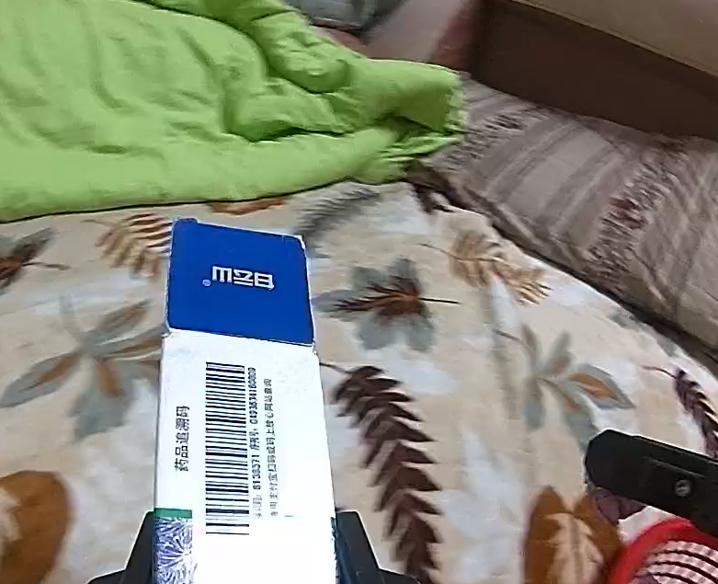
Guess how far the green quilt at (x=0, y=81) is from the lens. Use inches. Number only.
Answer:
21.2
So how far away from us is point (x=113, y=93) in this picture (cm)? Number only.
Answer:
63.6
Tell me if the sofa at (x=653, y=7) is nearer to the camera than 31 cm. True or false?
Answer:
False
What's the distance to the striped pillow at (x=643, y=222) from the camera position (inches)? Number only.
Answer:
25.9
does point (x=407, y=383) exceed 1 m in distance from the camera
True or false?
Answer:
False
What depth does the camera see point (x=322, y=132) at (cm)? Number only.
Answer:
75.8
